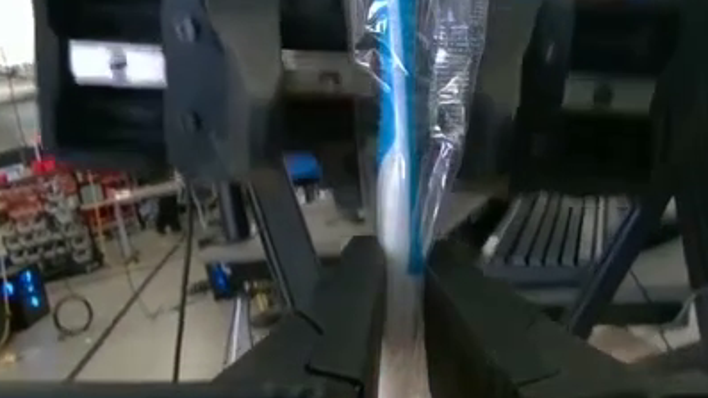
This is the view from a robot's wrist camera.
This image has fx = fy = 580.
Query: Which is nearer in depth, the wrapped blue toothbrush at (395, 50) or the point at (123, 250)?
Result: The wrapped blue toothbrush at (395, 50) sits closer.
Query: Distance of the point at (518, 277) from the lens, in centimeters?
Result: About 71.6 cm.
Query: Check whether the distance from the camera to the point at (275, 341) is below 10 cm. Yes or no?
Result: Yes
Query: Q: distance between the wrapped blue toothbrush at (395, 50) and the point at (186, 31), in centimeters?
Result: About 7.3 cm.
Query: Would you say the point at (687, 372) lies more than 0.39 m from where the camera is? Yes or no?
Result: Yes
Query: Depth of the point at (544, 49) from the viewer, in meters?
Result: Its depth is about 0.153 m.
